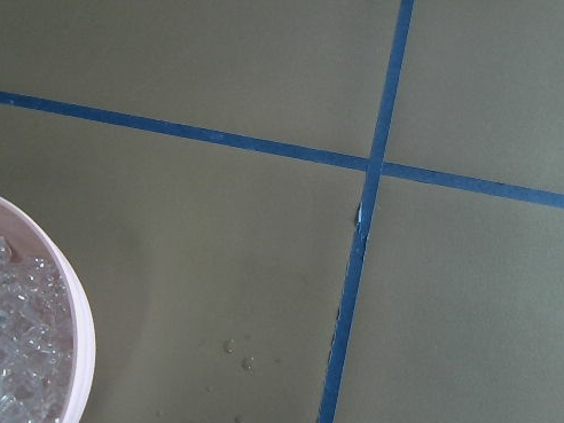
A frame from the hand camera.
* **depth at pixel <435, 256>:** 37.0 cm
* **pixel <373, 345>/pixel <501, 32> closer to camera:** Pixel <373, 345>
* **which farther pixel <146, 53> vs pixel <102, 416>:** Pixel <146, 53>
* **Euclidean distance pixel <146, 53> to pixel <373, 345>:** 28.5 cm
